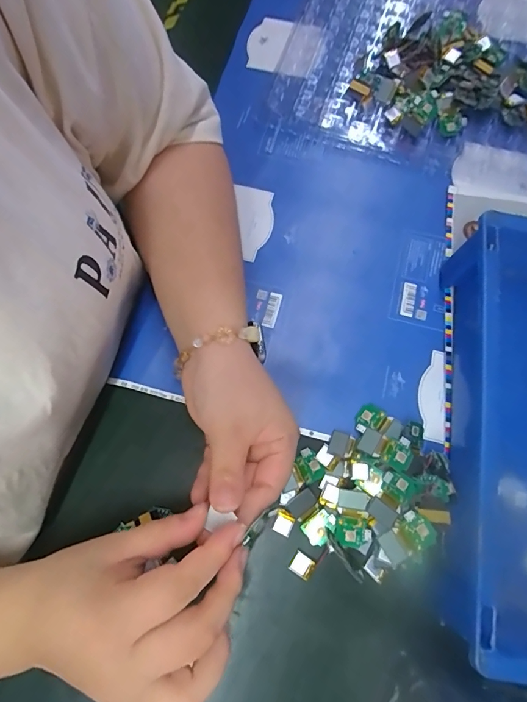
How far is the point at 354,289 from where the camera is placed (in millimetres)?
357

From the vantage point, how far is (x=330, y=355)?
33.8 centimetres

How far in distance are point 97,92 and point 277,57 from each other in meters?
0.279

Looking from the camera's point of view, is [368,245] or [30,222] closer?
[30,222]

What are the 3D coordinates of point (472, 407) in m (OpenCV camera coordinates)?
(0.172, 0.047, 0.324)

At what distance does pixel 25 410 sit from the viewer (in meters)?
0.217

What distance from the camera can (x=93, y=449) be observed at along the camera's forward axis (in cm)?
32.2

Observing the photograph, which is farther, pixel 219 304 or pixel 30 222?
pixel 219 304

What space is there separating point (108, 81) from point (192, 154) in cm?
8.2

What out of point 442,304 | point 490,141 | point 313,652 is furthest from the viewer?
point 490,141

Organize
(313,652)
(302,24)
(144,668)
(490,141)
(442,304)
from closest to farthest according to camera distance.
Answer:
(144,668), (313,652), (442,304), (490,141), (302,24)

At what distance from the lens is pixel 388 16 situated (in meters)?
0.431

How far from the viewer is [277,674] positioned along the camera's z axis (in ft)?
0.905

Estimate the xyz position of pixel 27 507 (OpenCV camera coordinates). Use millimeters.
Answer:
(-154, 102, 258)

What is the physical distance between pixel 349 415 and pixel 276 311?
0.110 meters

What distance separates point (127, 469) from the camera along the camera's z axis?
0.320 m

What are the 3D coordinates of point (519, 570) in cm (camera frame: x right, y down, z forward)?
(18.1, 15.5, 27.9)

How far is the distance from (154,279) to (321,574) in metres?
0.257

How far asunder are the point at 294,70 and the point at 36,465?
0.444 m

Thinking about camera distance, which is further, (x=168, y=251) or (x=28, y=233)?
(x=168, y=251)

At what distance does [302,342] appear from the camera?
13.45 inches

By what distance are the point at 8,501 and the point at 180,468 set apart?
0.120 metres

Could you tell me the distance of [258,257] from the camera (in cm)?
36.8
